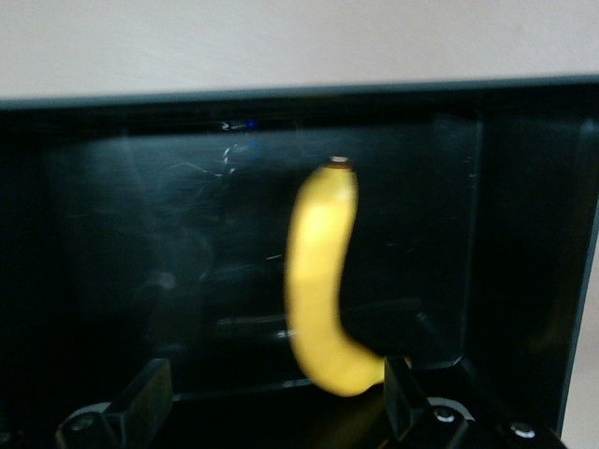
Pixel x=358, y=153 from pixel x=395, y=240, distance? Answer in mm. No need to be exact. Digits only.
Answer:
73
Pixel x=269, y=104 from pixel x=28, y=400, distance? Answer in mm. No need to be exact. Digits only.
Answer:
211
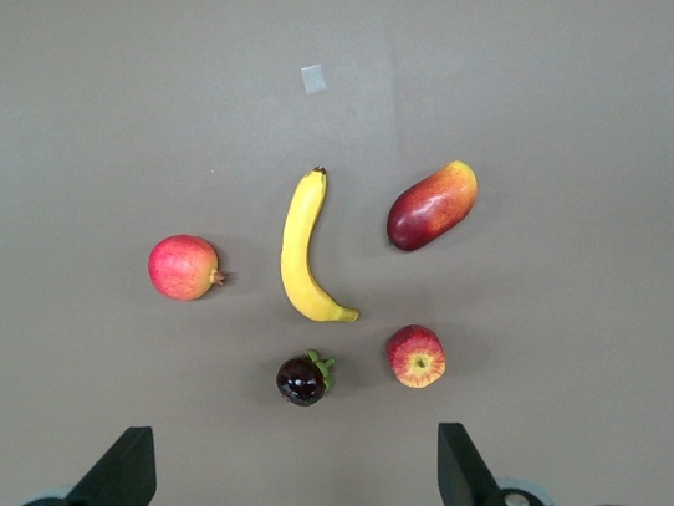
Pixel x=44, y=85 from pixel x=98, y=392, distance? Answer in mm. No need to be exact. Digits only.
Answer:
393
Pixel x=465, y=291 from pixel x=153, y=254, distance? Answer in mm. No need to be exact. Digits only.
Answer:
374
